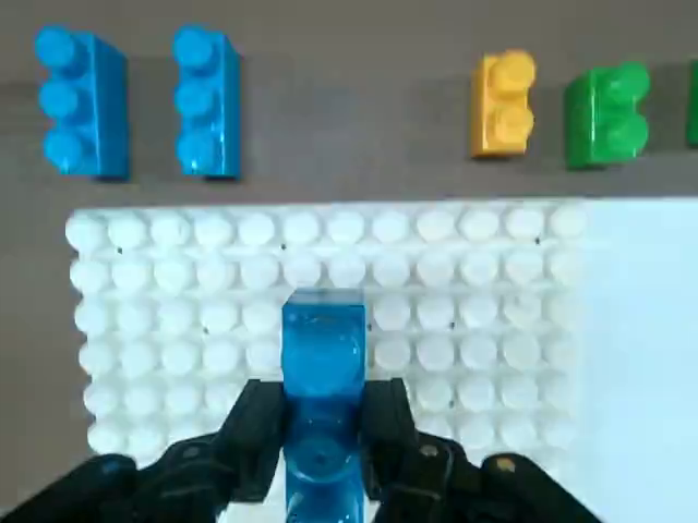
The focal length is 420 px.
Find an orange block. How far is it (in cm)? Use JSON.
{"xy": [503, 78], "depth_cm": 26.7}
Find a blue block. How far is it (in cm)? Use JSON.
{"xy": [83, 95], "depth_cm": 28.1}
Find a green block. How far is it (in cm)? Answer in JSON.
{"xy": [606, 131], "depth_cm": 27.9}
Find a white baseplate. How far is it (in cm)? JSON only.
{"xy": [469, 282], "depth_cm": 30.3}
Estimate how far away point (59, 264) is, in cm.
34.1
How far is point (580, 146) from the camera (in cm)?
30.2
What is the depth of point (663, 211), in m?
0.317
